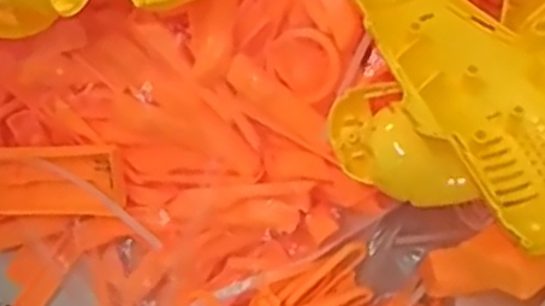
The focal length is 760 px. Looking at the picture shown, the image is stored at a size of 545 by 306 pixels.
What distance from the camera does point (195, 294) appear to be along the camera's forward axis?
36.6cm

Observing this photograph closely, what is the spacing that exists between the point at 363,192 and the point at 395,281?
0.177 ft

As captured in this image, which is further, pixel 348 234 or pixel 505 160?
pixel 348 234

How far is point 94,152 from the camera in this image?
35.5 cm

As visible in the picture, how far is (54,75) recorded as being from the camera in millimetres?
358

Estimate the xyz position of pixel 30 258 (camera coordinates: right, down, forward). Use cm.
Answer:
(-13.0, 5.7, 39.7)

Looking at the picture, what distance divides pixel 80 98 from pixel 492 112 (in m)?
0.184

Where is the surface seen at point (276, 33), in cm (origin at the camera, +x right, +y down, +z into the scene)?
(0.1, -5.5, 35.5)

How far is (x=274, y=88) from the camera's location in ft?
1.120

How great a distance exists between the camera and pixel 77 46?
36.0 cm

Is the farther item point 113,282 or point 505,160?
point 113,282

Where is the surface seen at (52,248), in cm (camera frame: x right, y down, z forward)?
(-11.8, 5.2, 39.6)

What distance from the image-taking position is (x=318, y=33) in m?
0.348

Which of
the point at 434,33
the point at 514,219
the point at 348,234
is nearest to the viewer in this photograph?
the point at 514,219

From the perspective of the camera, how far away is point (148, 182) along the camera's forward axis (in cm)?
37.1

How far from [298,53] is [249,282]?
0.111 m

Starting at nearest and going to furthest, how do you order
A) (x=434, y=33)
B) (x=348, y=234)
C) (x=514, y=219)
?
(x=514, y=219) < (x=434, y=33) < (x=348, y=234)

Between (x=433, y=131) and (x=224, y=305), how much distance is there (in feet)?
0.466

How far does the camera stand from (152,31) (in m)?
0.349

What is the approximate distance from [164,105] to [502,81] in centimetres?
14.7

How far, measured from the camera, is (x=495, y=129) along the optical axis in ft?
1.032

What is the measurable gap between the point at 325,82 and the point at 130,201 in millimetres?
111
